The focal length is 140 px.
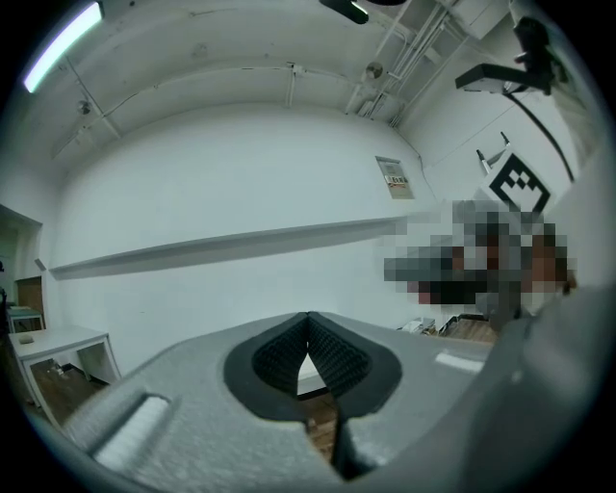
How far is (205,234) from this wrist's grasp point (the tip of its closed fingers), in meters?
1.035

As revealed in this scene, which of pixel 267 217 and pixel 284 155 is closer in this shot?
pixel 267 217

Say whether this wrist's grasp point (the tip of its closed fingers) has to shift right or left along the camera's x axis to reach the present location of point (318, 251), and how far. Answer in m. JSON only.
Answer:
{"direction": "right", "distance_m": 0.073}

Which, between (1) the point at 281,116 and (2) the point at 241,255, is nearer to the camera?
(2) the point at 241,255

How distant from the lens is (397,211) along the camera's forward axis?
1.300 meters

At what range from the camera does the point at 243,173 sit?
101.9 cm

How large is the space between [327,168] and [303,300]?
1152mm

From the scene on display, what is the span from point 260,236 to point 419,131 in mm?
2583

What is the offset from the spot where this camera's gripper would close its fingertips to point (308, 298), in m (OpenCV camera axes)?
(-0.007, 0.378, 0.985)

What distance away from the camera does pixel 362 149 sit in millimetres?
1396

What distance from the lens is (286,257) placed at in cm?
113.0

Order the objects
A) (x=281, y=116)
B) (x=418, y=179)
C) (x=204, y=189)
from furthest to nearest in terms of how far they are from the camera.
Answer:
1. (x=418, y=179)
2. (x=281, y=116)
3. (x=204, y=189)

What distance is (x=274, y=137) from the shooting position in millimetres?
1170

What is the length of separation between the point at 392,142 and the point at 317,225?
173.6cm

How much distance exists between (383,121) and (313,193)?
200.0 cm

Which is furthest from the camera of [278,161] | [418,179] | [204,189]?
[418,179]

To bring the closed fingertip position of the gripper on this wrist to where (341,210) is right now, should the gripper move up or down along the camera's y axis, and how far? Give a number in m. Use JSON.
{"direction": "up", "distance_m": 0.325}

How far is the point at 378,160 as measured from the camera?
1.444m

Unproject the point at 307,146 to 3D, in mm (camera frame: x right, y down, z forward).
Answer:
(-7, -920, 1221)

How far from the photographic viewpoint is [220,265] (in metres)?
1.000

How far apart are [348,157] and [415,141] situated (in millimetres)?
1389

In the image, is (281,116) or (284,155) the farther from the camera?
(281,116)

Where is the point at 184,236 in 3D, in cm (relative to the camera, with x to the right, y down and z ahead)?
(-85.3, -5.3, 82.1)

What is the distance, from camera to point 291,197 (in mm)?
1060

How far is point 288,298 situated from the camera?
3.486 feet

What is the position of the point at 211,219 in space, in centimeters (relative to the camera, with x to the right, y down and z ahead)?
(-67.3, -17.4, 89.1)

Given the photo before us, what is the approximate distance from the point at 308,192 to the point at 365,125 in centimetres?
148.1
